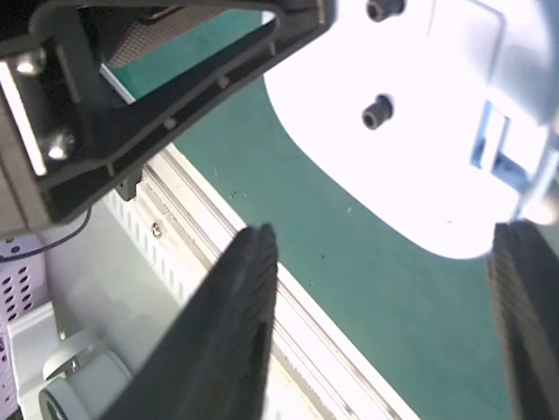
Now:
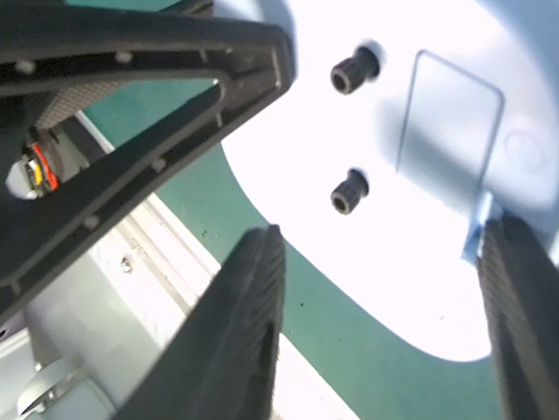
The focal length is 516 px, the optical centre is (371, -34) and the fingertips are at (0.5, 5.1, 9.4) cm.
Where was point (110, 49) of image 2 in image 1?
out of view
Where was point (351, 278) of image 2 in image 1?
[373, 190]
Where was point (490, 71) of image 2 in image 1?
[495, 0]
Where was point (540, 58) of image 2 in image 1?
out of view
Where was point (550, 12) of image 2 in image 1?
out of view
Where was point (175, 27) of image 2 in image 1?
out of view
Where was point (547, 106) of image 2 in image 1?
[541, 31]
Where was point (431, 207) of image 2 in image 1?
[445, 119]
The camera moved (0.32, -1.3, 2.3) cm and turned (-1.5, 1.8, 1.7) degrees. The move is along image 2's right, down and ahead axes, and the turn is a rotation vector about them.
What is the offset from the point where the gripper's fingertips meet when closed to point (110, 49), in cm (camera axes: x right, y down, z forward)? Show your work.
Same point in image 1: out of view, so can't triangulate
Estimated depth: about 9.5 cm
Right of the camera = (x - centre x) * depth / focal length = (110 - 371) * 9.5 / 516 = -4.8 cm
Down from the camera = (y - centre y) * depth / focal length = (49 - (-34)) * 9.5 / 516 = 1.5 cm
From the fingertips = (right, down, depth) - fingertips = (-4.8, 1.5, 9.5) - (0.5, 5.1, 9.4) = (-5.3, -3.6, 0.1) cm
Between the fingers? no
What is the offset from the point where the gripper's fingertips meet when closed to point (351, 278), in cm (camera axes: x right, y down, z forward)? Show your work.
Same point in image 1: (373, 190)
Lens distortion: small
With the camera's turn undone = (373, 190) rotated by (1.5, -1.8, -1.7) degrees = (363, 174)
Parallax in y = 174 - 278 = -104 px
Pixels from centre = 174 - (-34) = 208 px
Depth = (focal length * move down - pixels from centre * move ahead) / parallax = (516 * (-1.3) - 208 * 2.3) / (-104) = (-670.8 - 478.4) / (-104) = -1149.2 / (-104) = 11.1 cm
Right of the camera: about -0.4 cm
Down from the camera: about 6.3 cm
From the fingertips = (right, down, depth) - fingertips = (-0.4, 6.3, 11.1) - (0.5, 5.1, 9.4) = (-0.9, 1.2, 1.7) cm
Between the fingers? maybe
